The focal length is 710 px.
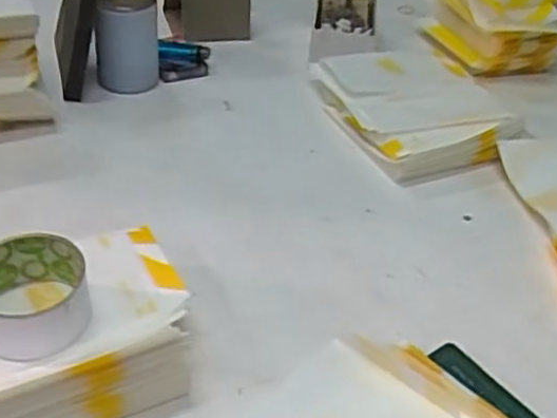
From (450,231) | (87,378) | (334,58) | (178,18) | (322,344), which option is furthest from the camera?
(178,18)

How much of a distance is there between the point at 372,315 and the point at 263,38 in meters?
0.609

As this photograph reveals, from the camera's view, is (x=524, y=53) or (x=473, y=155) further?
(x=524, y=53)

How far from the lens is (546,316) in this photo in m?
0.629

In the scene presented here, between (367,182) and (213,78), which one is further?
(213,78)

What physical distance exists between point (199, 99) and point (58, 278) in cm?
41.1

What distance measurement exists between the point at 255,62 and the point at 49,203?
45.2 centimetres

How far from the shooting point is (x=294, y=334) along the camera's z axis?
59.1 centimetres

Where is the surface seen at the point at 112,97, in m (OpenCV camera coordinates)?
(-0.217, -0.146, 0.929)

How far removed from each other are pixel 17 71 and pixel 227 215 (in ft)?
0.992

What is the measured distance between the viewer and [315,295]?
637 millimetres

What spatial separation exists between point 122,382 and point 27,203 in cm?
29.5

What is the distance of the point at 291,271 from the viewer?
2.188ft

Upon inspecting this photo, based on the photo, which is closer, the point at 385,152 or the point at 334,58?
the point at 385,152

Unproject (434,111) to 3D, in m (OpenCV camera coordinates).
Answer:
(0.187, -0.118, 0.852)

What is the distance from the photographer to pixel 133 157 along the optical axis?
2.653 ft

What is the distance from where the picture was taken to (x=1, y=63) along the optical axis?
2.603 ft

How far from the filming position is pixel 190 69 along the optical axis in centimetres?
97.6

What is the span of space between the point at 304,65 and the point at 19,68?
1.277ft

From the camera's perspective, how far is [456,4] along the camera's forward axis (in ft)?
3.485

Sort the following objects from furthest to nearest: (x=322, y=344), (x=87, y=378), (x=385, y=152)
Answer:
(x=385, y=152) > (x=322, y=344) > (x=87, y=378)

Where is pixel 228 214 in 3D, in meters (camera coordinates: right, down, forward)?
(-0.049, 0.005, 0.710)

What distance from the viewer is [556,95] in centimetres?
100.3
